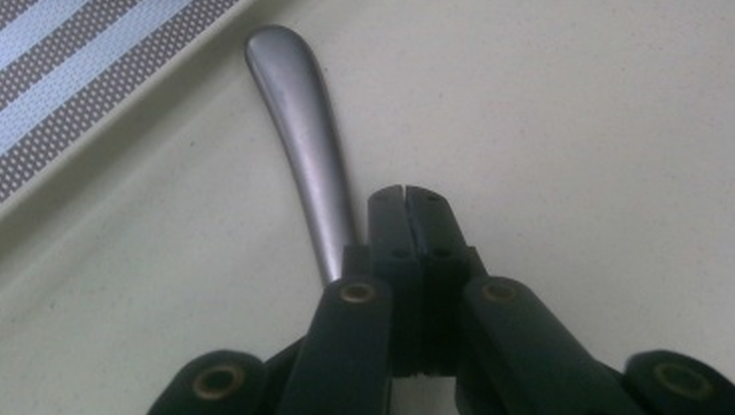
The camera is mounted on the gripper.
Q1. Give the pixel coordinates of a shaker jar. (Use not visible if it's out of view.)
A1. not visible

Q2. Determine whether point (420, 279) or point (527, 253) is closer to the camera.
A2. Point (420, 279)

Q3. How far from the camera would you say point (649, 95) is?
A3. 5.2 inches

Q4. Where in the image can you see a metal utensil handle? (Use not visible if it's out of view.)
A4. (302, 137)

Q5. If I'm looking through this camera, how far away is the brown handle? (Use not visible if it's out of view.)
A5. not visible

